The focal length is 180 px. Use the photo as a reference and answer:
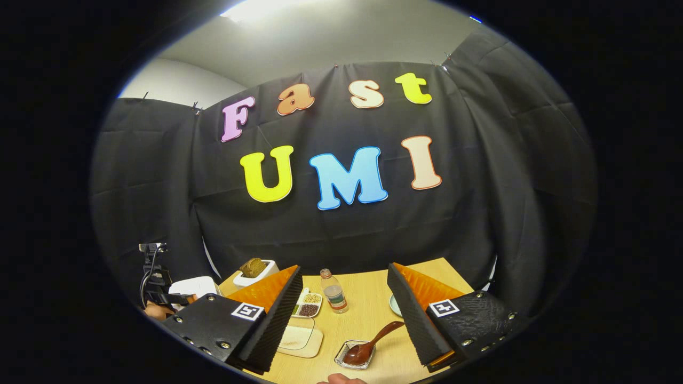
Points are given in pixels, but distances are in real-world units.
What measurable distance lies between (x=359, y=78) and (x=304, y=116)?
46.2 centimetres

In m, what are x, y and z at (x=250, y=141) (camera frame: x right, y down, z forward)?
(-0.533, -0.354, 0.835)

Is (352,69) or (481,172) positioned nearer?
(481,172)

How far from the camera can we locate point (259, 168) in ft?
2.72

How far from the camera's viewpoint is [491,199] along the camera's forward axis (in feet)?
2.15

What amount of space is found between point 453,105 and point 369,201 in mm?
861

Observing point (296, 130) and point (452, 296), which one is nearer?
point (452, 296)

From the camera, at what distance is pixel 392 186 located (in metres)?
0.81

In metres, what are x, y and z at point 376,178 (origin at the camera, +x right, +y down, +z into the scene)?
(0.157, -0.093, 0.808)

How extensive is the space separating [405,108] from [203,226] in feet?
4.82

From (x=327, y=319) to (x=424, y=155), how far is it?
0.92 metres

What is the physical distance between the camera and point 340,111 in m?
0.83

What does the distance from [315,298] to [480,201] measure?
0.96 meters

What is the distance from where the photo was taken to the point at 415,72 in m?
0.80

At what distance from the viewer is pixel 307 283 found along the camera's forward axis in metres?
0.69

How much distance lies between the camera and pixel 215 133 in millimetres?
781

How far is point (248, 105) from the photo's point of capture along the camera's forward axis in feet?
2.70

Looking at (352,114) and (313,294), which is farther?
(352,114)

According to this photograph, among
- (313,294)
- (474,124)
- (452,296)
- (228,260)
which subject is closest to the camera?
(452,296)

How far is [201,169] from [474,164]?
5.223 ft

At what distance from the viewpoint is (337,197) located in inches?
32.34

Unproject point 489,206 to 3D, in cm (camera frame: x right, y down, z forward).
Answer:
(77.8, 6.8, 67.2)

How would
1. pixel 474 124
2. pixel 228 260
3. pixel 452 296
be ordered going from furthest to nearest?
pixel 228 260 > pixel 474 124 > pixel 452 296
